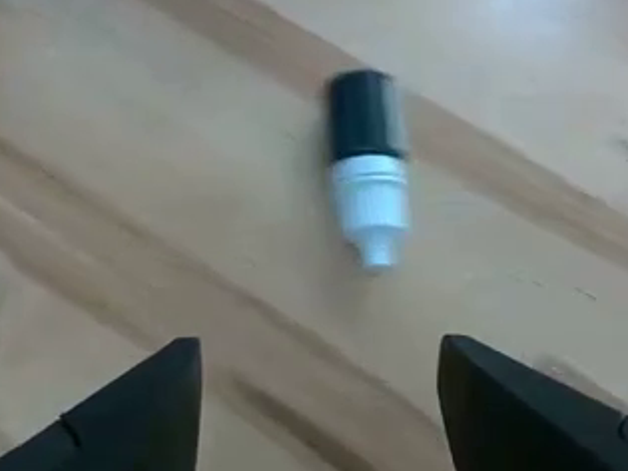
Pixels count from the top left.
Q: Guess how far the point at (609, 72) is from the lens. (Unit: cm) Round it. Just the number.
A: 19
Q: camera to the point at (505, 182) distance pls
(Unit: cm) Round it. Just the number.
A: 17
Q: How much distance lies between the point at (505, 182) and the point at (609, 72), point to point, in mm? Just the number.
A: 47
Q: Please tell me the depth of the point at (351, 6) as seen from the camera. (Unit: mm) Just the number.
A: 188
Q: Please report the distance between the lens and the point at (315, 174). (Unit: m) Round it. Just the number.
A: 0.17
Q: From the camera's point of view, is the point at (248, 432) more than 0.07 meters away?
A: yes
